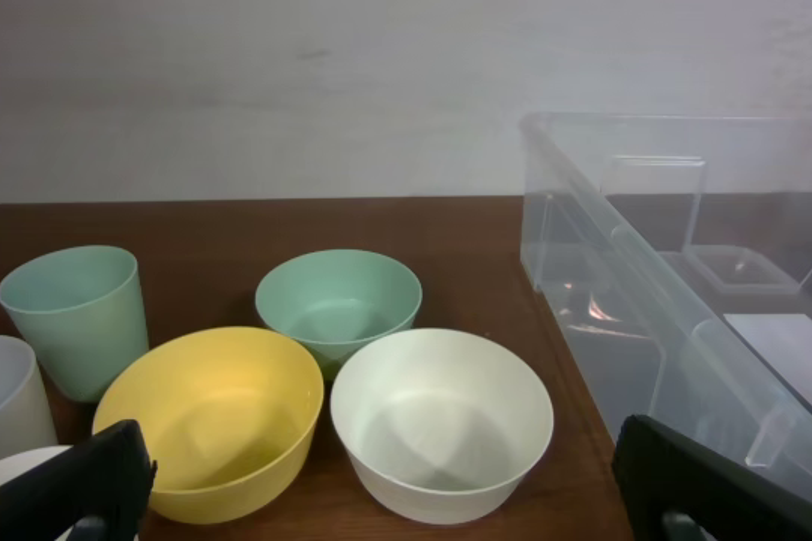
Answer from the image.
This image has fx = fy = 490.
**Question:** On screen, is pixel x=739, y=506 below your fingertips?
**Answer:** yes

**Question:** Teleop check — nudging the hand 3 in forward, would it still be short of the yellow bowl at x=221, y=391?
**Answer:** yes

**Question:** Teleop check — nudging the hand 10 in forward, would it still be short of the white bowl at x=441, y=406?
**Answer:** no

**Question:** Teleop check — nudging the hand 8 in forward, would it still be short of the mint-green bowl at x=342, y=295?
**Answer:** yes

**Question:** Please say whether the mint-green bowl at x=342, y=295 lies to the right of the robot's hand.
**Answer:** no

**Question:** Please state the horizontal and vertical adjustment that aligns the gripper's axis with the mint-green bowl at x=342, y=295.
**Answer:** 39 mm to the left, 129 mm down

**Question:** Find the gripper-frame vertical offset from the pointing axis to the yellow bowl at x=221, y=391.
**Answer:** 141 mm down

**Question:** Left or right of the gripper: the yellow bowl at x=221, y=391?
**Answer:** left

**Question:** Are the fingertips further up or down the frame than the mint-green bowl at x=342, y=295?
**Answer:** down

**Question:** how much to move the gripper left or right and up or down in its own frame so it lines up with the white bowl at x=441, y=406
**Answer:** 35 mm to the right, 147 mm down

